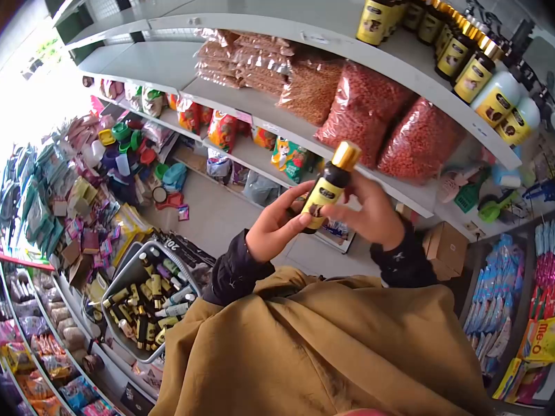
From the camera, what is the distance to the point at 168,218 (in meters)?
1.336

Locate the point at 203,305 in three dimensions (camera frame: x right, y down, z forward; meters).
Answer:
(-0.117, 0.152, 0.298)

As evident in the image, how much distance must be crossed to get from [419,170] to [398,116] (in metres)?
0.140

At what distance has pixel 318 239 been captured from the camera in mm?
1286

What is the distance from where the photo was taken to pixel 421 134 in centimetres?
37.4

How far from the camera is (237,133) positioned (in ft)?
2.860

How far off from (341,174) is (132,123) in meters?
1.573

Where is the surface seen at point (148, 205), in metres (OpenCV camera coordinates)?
(-0.916, -0.024, 1.328)

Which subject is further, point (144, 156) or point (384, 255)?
point (144, 156)

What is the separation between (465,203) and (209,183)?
1459mm

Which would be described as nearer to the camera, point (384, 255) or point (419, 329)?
point (419, 329)

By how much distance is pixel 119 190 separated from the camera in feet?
3.758

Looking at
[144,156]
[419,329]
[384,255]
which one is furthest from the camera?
[144,156]

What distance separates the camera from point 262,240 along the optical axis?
0.924ft

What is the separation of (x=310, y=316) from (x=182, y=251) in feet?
2.338

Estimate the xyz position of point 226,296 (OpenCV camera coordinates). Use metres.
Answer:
(-0.077, 0.132, 0.295)

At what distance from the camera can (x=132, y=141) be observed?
1.154m

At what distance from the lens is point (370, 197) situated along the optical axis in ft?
0.830

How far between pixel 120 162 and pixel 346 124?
4.504 ft

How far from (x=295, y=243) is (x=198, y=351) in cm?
114.8

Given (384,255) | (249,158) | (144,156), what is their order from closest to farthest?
(384,255) → (249,158) → (144,156)

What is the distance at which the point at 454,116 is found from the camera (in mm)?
225
